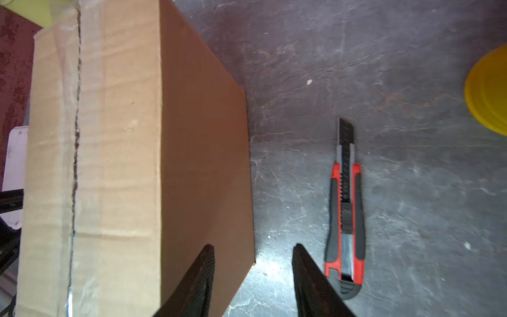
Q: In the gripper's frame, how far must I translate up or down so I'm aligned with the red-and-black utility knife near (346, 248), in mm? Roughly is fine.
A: down: 95
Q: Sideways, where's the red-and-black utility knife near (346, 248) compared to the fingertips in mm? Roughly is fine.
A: right: 112
